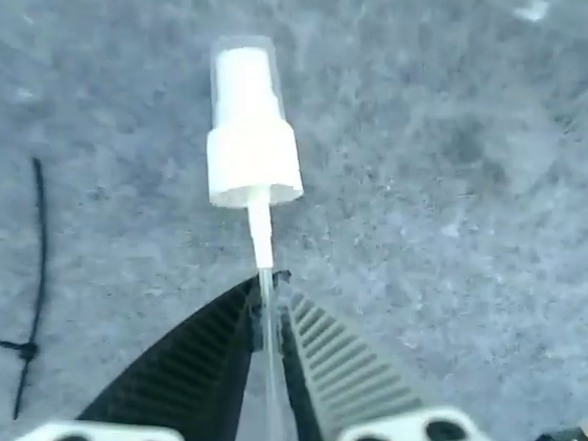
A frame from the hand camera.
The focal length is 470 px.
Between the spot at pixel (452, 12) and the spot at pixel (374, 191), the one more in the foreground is the spot at pixel (452, 12).
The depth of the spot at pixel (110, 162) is 0.14 m.
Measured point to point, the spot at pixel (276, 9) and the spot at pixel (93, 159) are 0.07 m apart.
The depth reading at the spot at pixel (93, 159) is 0.14 m.
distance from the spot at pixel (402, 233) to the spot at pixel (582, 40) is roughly 0.07 m
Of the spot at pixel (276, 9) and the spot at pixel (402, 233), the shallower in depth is the spot at pixel (276, 9).
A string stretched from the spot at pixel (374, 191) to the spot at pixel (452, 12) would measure 0.05 m.
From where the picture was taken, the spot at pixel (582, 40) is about 0.13 m away.
